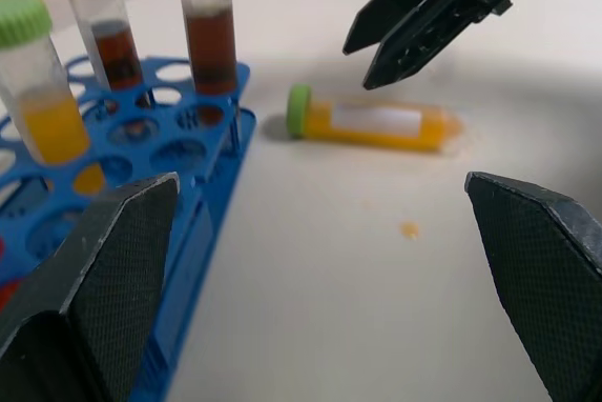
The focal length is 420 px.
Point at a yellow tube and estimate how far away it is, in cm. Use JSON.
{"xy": [394, 125], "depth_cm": 26.2}
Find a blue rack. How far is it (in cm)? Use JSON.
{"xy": [35, 218], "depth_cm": 17.2}
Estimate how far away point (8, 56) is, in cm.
16.1
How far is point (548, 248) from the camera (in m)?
0.069
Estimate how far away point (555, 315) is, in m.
0.068
